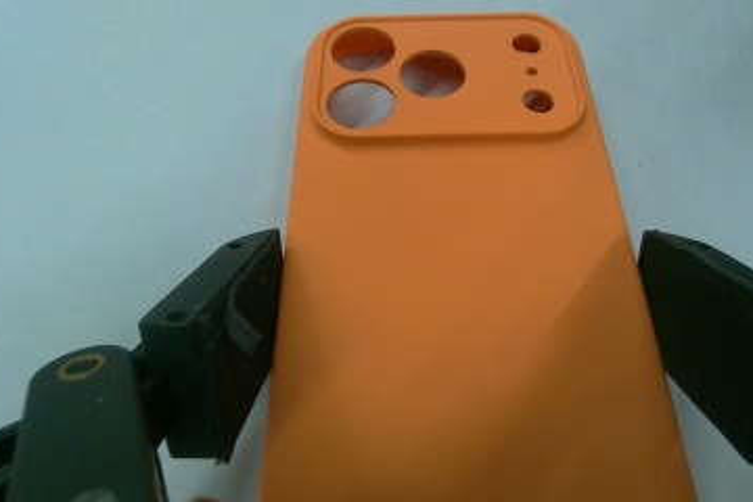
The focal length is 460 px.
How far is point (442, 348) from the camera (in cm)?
7.9
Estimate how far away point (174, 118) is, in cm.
12.6
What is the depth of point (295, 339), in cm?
7.9
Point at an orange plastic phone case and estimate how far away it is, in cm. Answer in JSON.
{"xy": [471, 388], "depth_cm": 7.6}
